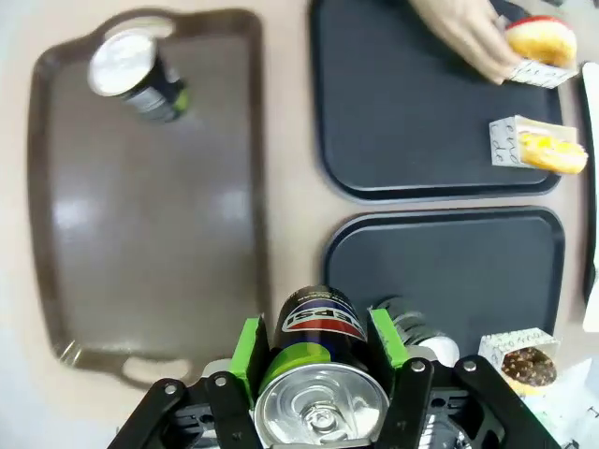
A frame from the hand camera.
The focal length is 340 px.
Find the distance between the surface at (125, 136) and the Pepsi logo @ (322, 322).
1. 67 cm
2. 31 cm
3. 14 cm
2. 31 cm
What's the camera's distance to the Pepsi logo @ (322, 322)?
1. 13 cm
2. 38 cm
3. 22 cm
1. 13 cm
I'd like the distance from the camera to the surface at (504, 410).
1. 4 cm
2. 3 cm
3. 7 cm
3. 7 cm
Is the surface at (198, 224) or the surface at (170, 88) the nearer one?
1. the surface at (170, 88)
2. the surface at (198, 224)
1. the surface at (170, 88)
Looking at this photo, is the surface at (253, 386) or the surface at (125, 136) farther from where the picture was taken?
1. the surface at (253, 386)
2. the surface at (125, 136)
2. the surface at (125, 136)
The surface at (253, 386) from the surface at (416, 203), distance?
1. 30 cm
2. 21 cm
1. 30 cm
From the camera, how far is the surface at (164, 131)?
1. 32 cm
2. 107 cm
3. 59 cm
1. 32 cm
How far is the surface at (164, 131) located from the surface at (198, 224)?
1. 2 cm
2. 11 cm
3. 5 cm
2. 11 cm
